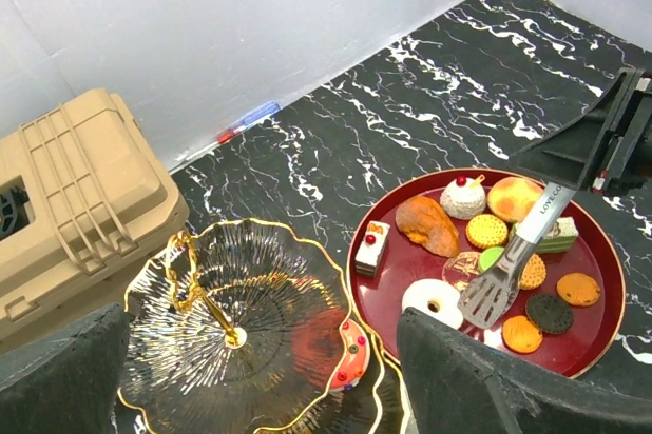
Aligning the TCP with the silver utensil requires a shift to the right.
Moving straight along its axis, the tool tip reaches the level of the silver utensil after 187 millimetres.
